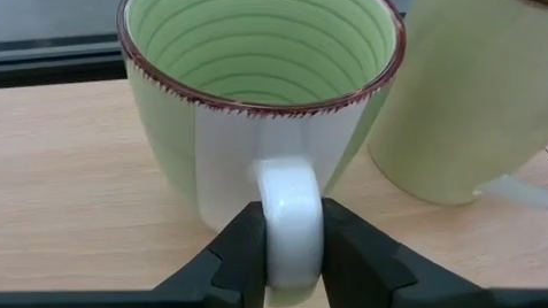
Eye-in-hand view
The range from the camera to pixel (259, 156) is 11 centimeters.
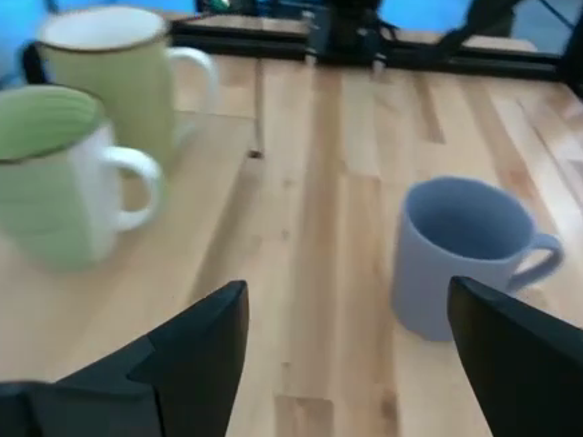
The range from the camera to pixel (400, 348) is 31 centimeters.
